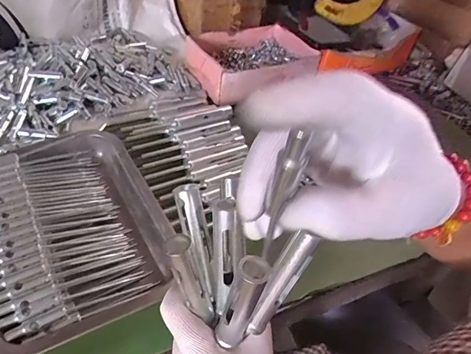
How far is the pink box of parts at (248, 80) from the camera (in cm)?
57.8
